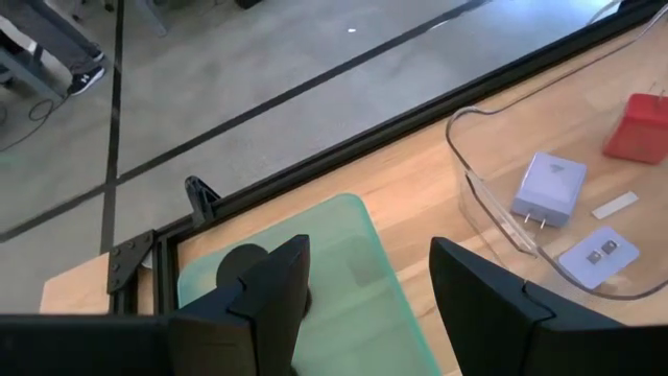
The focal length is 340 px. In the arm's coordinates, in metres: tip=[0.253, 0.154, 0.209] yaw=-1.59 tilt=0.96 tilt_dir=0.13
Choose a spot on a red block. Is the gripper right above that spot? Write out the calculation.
Red block: pixel (637, 142)
Spot straight below the gripper: (406, 354)
Gap right in the picture ~ 0.225 m
Gap up in the picture ~ 0.156 m
Picture right, in the arm's axes = (cos(yaw), sin(yaw)) = (cos(-1.59), sin(-1.59)) = (-0.019, -1.000)
Picture up, in the arm's axes = (-sin(yaw), cos(yaw)) = (1.000, -0.019)
Move = gap right * picture right + gap up * picture up = 0.225 * (-0.019, -1.000) + 0.156 * (1.000, -0.019) = (0.152, -0.228) m
Target = tip + move = (0.253, 0.154) + (0.152, -0.228) = (0.405, -0.074) m
Distance to move = sqrt(0.152**2 + (-0.228)**2) = 0.274 m
Lined up (within 0.02 m)? 0.274 >= 0.02, so no
